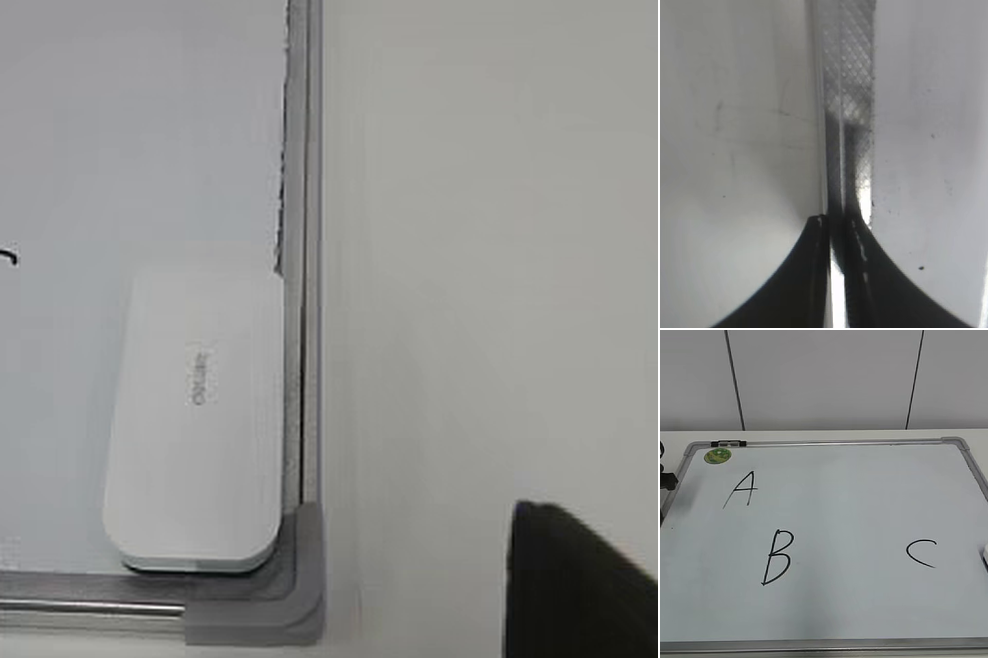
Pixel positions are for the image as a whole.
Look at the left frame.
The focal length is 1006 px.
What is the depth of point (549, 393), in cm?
41.0
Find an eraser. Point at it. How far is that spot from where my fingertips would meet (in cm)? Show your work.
Where the fingertips would meet: at (246, 578), depth ≈ 12.1 cm
Eraser: at (194, 422), depth ≈ 38.3 cm
Forward = object depth - fingertip depth = 38.3 - 12.1 = 26.2 cm
Right of the fingertips ≈ -2.2 cm
Down from the fingertips ≈ -0.4 cm
Straight-line distance = √(forward² + right² + down²) = √(26.2² + (-2.2)² + (-0.4)²) = 26.3 cm
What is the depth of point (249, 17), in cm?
56.7
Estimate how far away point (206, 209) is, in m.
0.471
